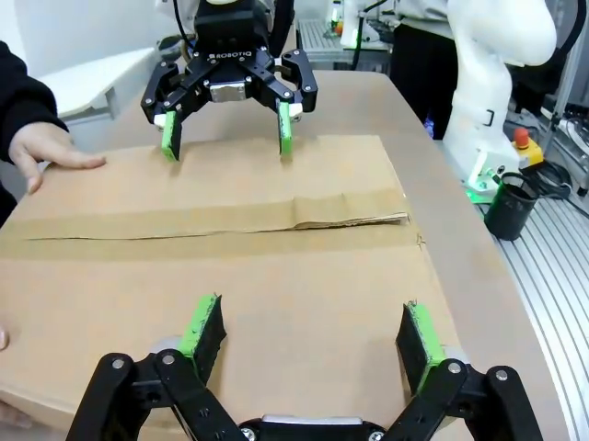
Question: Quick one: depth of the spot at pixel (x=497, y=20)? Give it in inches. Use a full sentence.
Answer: The distance between the lens and the spot at pixel (x=497, y=20) is 15.4 in.

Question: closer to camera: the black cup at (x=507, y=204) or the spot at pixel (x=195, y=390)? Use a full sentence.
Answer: Out of the black cup at (x=507, y=204) and the spot at pixel (x=195, y=390), closest to the camera is the spot at pixel (x=195, y=390).

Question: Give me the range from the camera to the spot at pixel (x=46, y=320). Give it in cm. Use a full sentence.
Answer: The spot at pixel (x=46, y=320) sits 14.6 cm from the camera.

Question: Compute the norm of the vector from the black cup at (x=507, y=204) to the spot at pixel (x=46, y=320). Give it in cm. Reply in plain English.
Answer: Straight-line distance, the black cup at (x=507, y=204) to the spot at pixel (x=46, y=320): 62.0 cm.

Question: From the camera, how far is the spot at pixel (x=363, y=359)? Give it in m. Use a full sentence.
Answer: The estimated depth of the spot at pixel (x=363, y=359) from the camera is 0.135 m.

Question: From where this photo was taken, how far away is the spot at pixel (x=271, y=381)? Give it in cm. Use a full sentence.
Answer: The spot at pixel (x=271, y=381) is at a depth of 12.9 cm.

